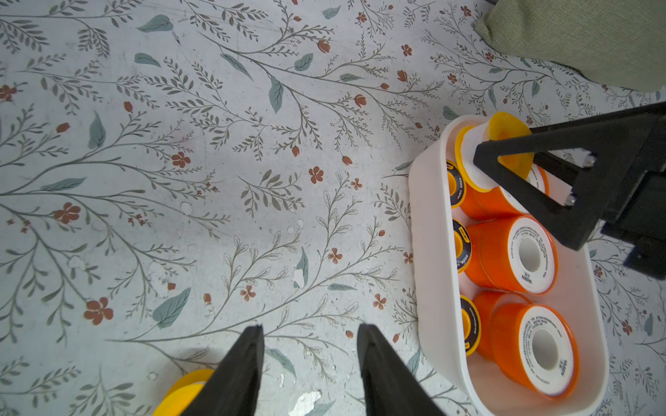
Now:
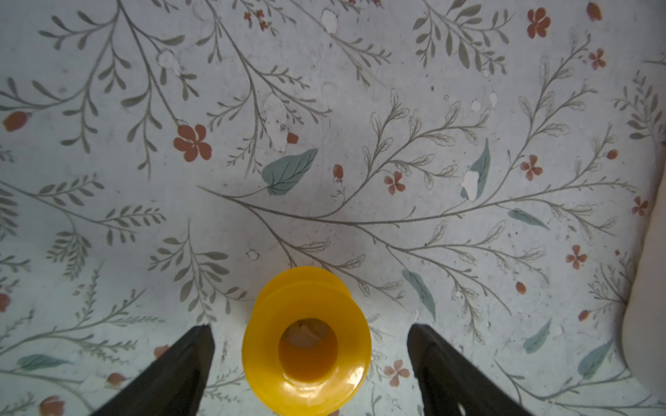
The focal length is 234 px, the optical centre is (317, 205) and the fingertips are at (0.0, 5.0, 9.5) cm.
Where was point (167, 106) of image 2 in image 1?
[77, 292]
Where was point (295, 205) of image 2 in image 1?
[180, 330]
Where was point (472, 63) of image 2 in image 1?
[282, 207]
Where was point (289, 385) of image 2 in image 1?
out of view
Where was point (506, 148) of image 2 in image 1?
[316, 249]
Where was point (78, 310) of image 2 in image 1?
out of view
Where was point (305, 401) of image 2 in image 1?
out of view
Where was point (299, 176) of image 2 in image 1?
[179, 309]
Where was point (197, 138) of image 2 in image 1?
[101, 306]
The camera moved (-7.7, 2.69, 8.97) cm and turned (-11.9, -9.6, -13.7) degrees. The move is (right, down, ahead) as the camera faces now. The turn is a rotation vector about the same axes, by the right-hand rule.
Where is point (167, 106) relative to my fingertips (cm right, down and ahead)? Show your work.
Same point in image 1: (77, 292)
Lens distortion: small, but non-square pixels can throw off triangulation
Estimated depth ~ 11.5 cm
Right of the camera ~ -7.3 cm
Down from the camera ~ -4.6 cm
Offset = (right, down, depth) - fingertips = (-7.3, -4.6, 11.5) - (0.0, 5.0, 9.5) = (-7.3, -9.6, 2.0) cm
Is that point where the fingertips would close? no
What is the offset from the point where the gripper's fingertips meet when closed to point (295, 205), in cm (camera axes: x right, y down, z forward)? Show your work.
Same point in image 1: (180, 330)
Lens distortion: small
Corrected for the turn = (180, 330) rotated by (11.9, 9.6, 13.7) degrees = (219, 241)
Disparity in x = 219 - 295 = -76 px
Pixels from centre = 219 - 317 = -98 px
Depth = (focal length * move right - pixels from centre * move ahead) / disparity = (234 * (-7.7) - (-98) * 8.97) / (-76) = (-1801.8 - (-879.06)) / (-76) = -922.74 / (-76) = 12.1 cm
Right of the camera = (x - centre x) * depth / focal length = (295 - 317) * 12.1 / 234 = -1.1 cm
Down from the camera = (y - centre y) * depth / focal length = (205 - 205) * 12.1 / 234 = 0.0 cm
Offset = (right, down, depth) - fingertips = (-1.1, 0.0, 12.1) - (0.0, 5.0, 9.5) = (-1.1, -5.0, 2.6) cm
Is that point where the fingertips would close? no
